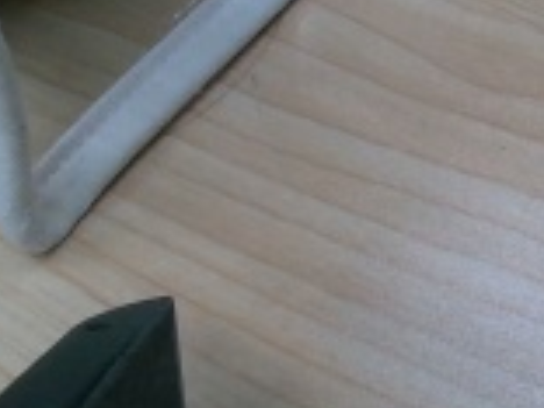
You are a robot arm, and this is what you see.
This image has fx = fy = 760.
Q: From the camera's viewpoint, is the point at column 130, row 113 closer in than the point at column 322, row 395?
(A) Yes
(B) No
A: (B) No
Q: Is the point at column 207, row 162 less than 0.09m from the camera?
(A) Yes
(B) No
A: (B) No
Q: In this picture, how far from the camera is the point at column 402, row 242?
(A) 0.12m
(B) 0.02m
(C) 0.03m
(D) 0.06m
A: (A) 0.12m
